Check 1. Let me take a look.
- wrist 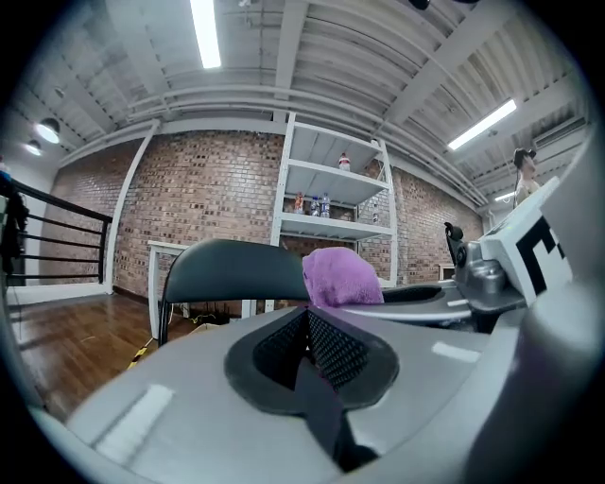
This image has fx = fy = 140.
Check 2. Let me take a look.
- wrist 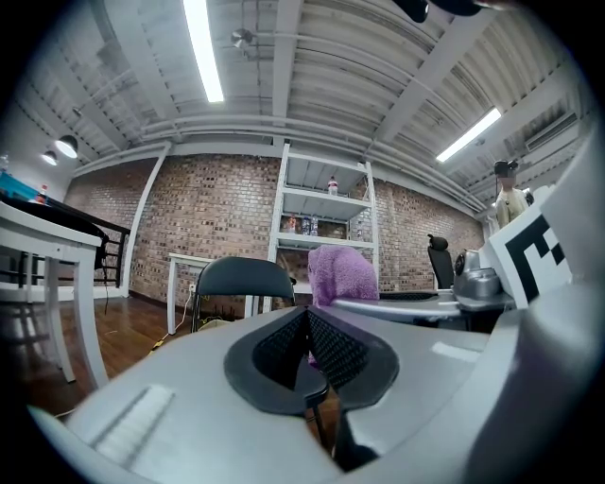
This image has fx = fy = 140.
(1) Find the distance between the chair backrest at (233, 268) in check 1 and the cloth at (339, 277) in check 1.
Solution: Measured point to point, the chair backrest at (233, 268) in check 1 and the cloth at (339, 277) in check 1 are 342 mm apart.
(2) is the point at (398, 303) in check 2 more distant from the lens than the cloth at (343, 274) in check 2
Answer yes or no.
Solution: No.
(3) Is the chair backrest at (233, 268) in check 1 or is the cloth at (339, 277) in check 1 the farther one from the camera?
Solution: Of the chair backrest at (233, 268) in check 1 and the cloth at (339, 277) in check 1, the one with the larger depth is the chair backrest.
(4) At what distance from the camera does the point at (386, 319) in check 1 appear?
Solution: Looking through the camera, the point at (386, 319) in check 1 is about 83 mm away.
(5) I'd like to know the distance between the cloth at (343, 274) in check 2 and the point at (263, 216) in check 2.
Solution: The direct distance between the cloth at (343, 274) in check 2 and the point at (263, 216) in check 2 works out to 1806 mm.
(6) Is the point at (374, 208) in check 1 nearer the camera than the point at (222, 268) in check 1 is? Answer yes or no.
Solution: No.
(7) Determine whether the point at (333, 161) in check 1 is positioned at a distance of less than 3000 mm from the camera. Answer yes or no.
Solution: Yes.
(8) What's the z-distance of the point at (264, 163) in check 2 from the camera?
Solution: The point at (264, 163) in check 2 lies at roughly 1971 mm from the camera.
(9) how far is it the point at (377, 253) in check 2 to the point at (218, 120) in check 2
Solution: Measured in 3D, the distance from the point at (377, 253) in check 2 to the point at (218, 120) in check 2 is 2834 mm.
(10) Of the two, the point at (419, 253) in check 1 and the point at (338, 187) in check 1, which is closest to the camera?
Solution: Comparing how far the point at (419, 253) in check 1 and the point at (338, 187) in check 1 are from the camera, the nearer is the point at (338, 187) in check 1.
